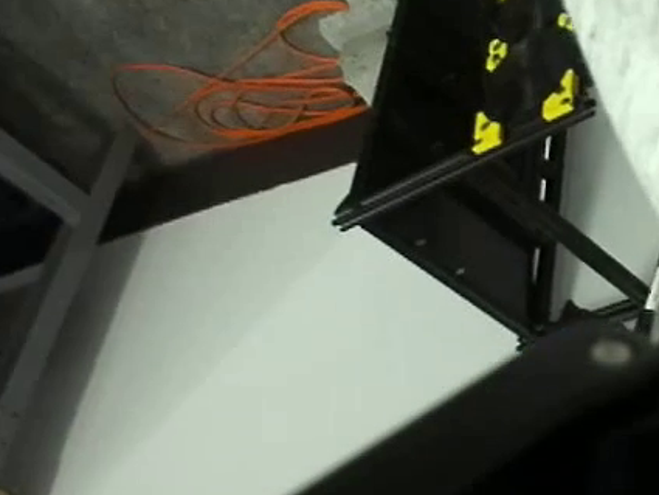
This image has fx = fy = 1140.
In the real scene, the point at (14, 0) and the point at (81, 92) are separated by 0.3 metres, point to point.
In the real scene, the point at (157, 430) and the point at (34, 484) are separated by 0.3 metres, point to point.
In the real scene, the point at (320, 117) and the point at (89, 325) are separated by 0.7 metres, point to point.
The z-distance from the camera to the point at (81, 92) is 2.6 metres.
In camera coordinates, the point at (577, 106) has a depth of 1.2 metres.
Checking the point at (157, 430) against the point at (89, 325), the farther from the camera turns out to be the point at (89, 325).
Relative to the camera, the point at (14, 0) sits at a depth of 2.4 metres.
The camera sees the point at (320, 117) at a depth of 2.5 metres.
